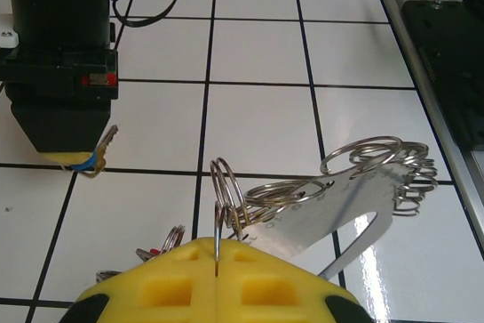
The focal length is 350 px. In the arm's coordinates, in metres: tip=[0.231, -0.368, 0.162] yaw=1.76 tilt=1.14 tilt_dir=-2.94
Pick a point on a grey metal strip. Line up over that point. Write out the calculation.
Grey metal strip: at (473, 199)
Where the gripper would land: below the image
Error right in the image ≈ 0.193 m
Error up in the image ≈ 0.093 m
Image right, in the arm's axes = (cos(yaw), sin(yaw)) = (cos(1.76), sin(1.76)) = (-0.188, 0.982)
Image up, in the arm's axes = (-sin(yaw), cos(yaw)) = (-0.982, -0.188)
Move = error right × image right + error up × image up = 0.193 × (-0.188, 0.982) + 0.093 × (-0.982, -0.188) = (-0.128, 0.172) m
Goal = tip + move = (0.231, -0.368) + (-0.128, 0.172) = (0.103, -0.196) m
Length of the move = √((-0.128)² + 0.172²) = 0.214 m
Lined up already (within 0.02 m)? 0.214 ≥ 0.02, so no
